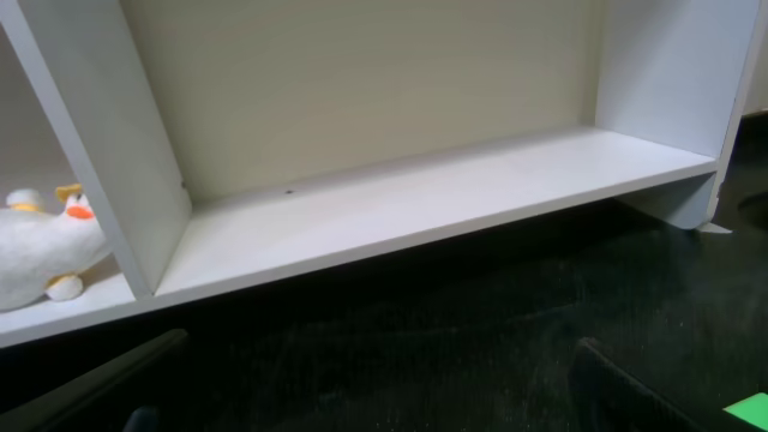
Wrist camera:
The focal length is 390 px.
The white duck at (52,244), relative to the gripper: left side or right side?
left

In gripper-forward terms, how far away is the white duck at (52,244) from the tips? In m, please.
0.151 meters

